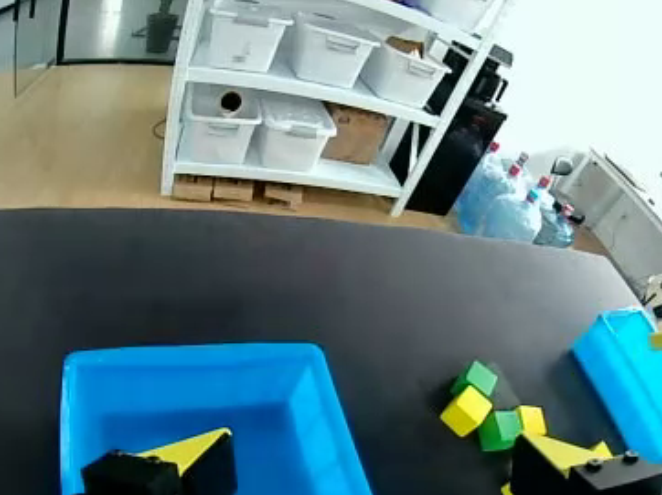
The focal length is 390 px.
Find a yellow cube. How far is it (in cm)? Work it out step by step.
Position in the image: (467, 411)
Opposite edges: (450, 428), (484, 394)
Apparent span = sqrt((484 - 450)**2 + (428 - 394)**2) = 48 px
True span ~ 4.3 cm
Depth = focal length * true span / apparent span = 390 * 4.3 / 48 = 34.9 cm
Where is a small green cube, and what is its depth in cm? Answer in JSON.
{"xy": [498, 430], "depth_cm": 32.0}
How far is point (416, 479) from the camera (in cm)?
28.8
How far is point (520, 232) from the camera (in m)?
1.690
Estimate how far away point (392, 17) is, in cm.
146.8
